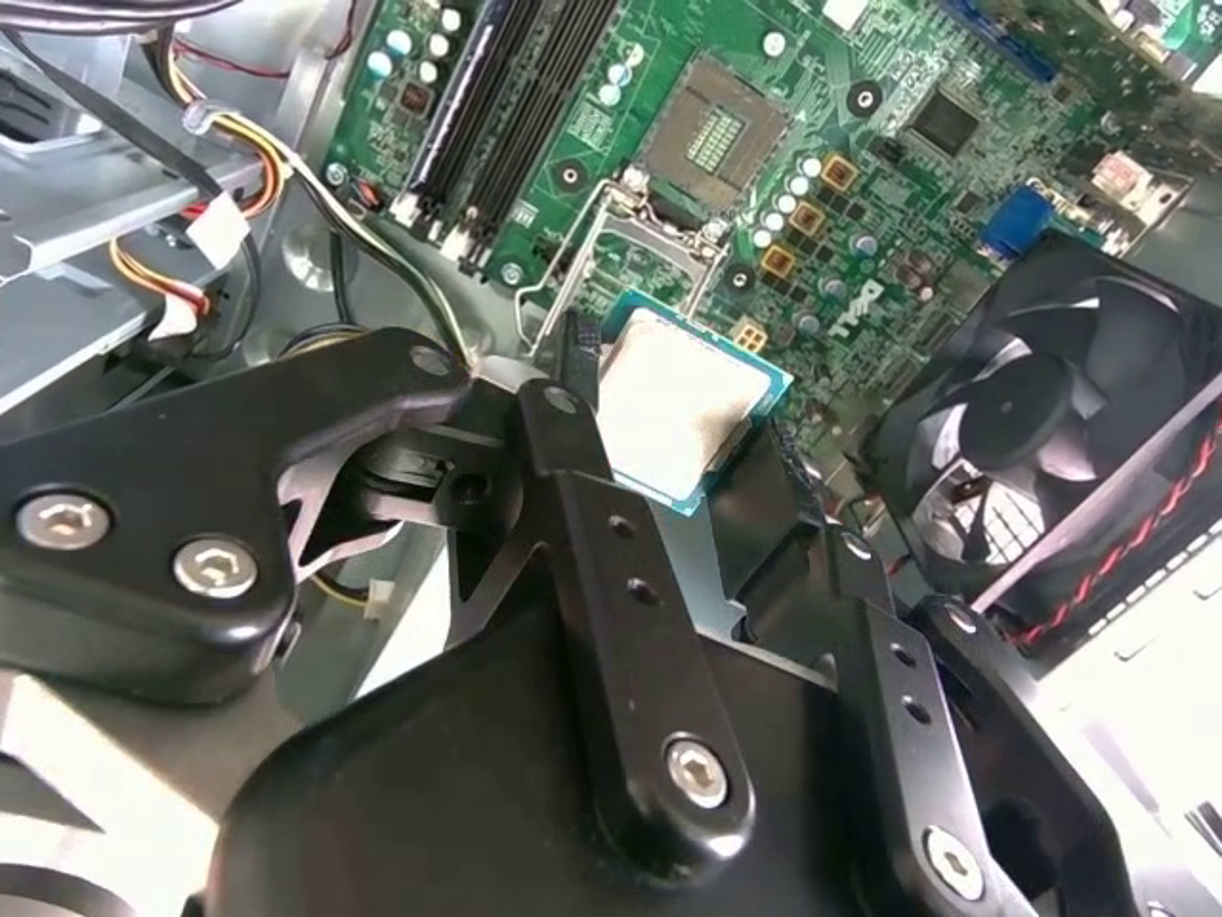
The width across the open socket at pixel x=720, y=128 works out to 0.04 m.
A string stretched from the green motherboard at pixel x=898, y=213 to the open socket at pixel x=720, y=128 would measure 0.07 m.
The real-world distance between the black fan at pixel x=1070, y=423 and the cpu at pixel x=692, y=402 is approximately 0.11 m.
